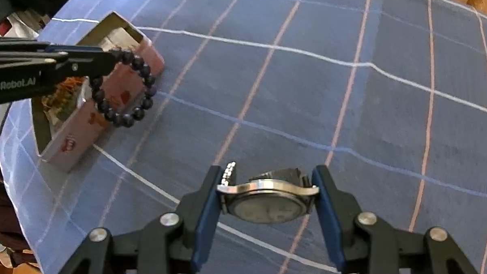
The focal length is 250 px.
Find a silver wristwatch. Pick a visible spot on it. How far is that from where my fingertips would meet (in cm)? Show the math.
Where the fingertips would meet: pixel (267, 177), depth ≈ 12.9 cm
Silver wristwatch: pixel (268, 201), depth ≈ 9.8 cm
Forward = object depth − fingertip depth = 9.8 − 12.9 = -3.1 cm
Right of the fingertips ≈ 0.0 cm
Down from the fingertips ≈ 0.2 cm
Total distance = √(forward² + right² + down²) = √((-3.1)² + 0.0² + 0.2²) = 3.1 cm
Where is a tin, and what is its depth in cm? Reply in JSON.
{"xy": [70, 144], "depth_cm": 22.0}
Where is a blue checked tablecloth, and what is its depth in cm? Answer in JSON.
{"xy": [394, 116], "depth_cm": 20.4}
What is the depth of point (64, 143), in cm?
21.3
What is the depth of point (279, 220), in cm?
10.6
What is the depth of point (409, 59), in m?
0.23
